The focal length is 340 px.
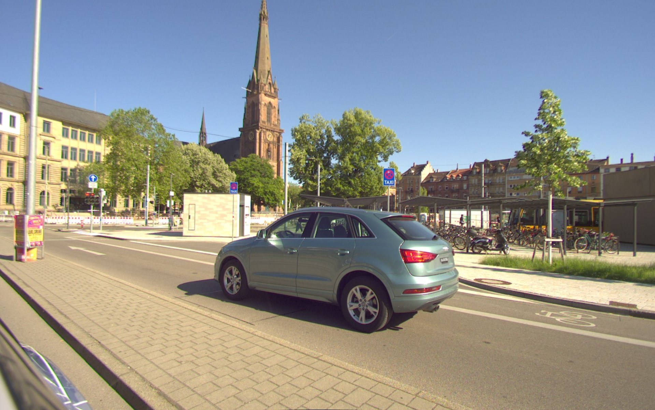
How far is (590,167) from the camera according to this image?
10.8 metres

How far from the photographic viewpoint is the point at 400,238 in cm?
418

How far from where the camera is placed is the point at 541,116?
1159 cm

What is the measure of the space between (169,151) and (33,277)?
60.7 meters

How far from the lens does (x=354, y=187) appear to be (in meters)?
57.2

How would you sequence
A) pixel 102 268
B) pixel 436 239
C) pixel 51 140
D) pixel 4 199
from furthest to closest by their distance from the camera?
1. pixel 51 140
2. pixel 4 199
3. pixel 102 268
4. pixel 436 239

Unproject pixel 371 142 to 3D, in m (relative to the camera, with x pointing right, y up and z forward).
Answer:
(8.74, 10.58, 60.71)

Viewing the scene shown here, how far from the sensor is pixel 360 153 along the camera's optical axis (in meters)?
63.4

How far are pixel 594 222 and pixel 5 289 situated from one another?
35.2m

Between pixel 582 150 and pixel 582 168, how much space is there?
21.8 inches

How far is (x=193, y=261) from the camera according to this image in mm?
11134

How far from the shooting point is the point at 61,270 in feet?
26.4

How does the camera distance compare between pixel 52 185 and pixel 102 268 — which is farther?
pixel 52 185

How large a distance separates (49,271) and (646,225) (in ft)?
94.0

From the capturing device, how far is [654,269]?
11.1 m

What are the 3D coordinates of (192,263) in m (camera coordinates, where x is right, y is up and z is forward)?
(-4.01, -1.80, 10.50)

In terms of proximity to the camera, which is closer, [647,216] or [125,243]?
[125,243]

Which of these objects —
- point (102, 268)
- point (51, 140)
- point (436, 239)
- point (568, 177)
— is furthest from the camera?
point (51, 140)

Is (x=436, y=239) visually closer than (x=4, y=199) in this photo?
Yes

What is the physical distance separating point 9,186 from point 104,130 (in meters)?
18.4

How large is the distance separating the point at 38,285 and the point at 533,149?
1398 cm

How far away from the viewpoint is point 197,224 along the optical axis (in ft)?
73.3

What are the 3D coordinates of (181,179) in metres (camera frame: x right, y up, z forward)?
(-26.87, 4.56, 65.01)
